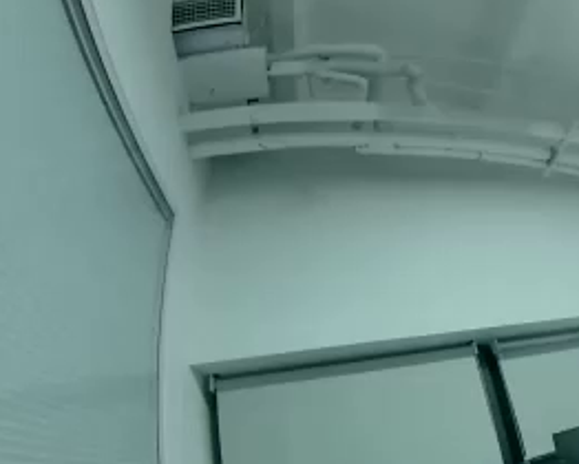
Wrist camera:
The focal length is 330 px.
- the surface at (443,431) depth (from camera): 1.171 metres.
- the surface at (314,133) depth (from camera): 1.805 metres.
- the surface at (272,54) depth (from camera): 1.815 metres.
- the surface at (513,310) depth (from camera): 1.364 metres.
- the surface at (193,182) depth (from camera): 1.872 metres.
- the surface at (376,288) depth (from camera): 1.528 metres.
